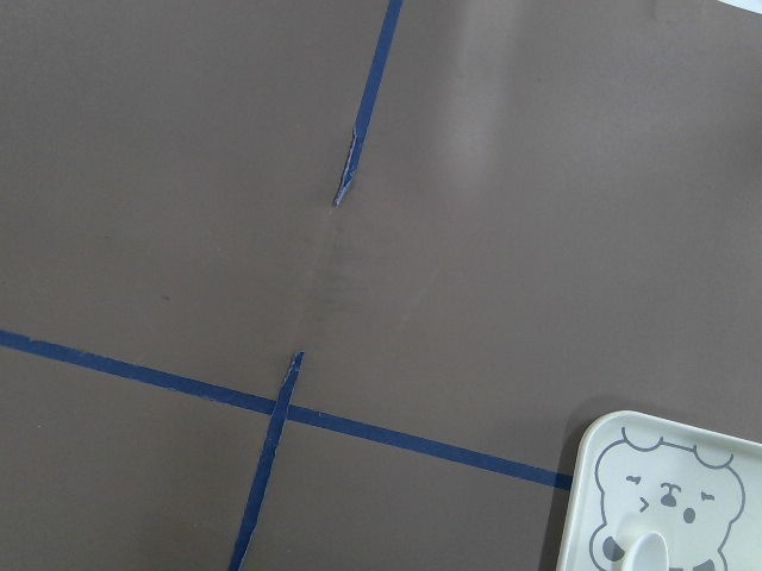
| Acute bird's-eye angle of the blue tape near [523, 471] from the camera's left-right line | 15 deg |
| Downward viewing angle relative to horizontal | 79 deg |
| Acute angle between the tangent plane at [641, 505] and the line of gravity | 89 deg |
